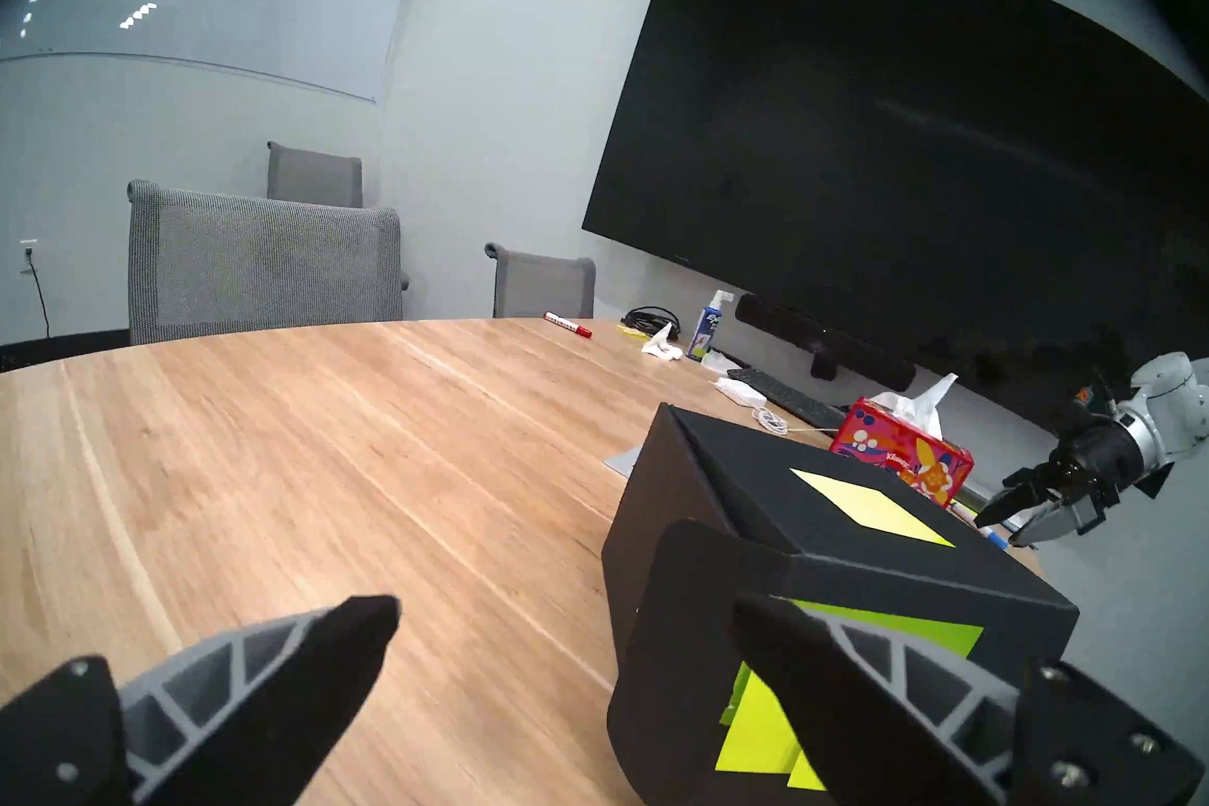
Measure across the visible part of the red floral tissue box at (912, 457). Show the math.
Actual span ≈ 22.9 cm
Edges: (843, 422), (962, 483)
Apparent span = sqrt((962 - 843)^2 + (483 - 422)^2) = 134 px
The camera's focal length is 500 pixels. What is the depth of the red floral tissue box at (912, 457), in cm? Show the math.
Depth = focal length * actual span / apparent span = 500 * 22.9 / 134 = 85.4 cm
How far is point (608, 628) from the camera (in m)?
0.38
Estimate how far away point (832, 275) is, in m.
1.15
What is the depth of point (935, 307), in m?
1.03
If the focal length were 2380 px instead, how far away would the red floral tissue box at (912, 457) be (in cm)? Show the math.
Depth = focal length * actual span / apparent span = 2380 * 22.9 / 134 = 406.7 cm
